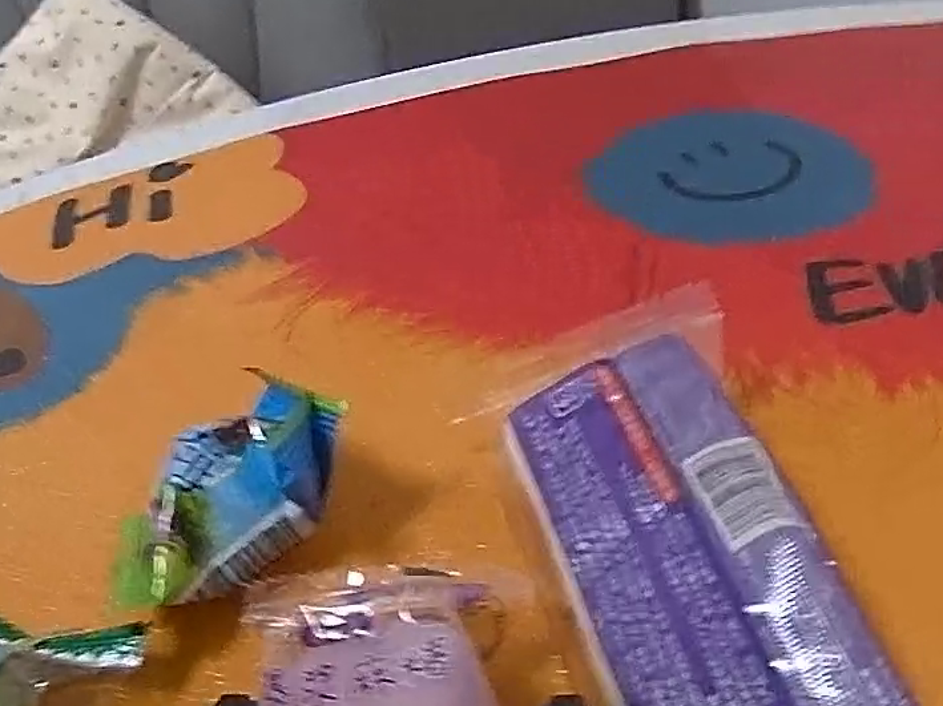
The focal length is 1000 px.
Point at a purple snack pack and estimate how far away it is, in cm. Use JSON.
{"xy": [669, 634], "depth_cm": 15.0}
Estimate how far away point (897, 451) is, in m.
0.201
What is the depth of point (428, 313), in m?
0.268
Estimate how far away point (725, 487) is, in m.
0.163
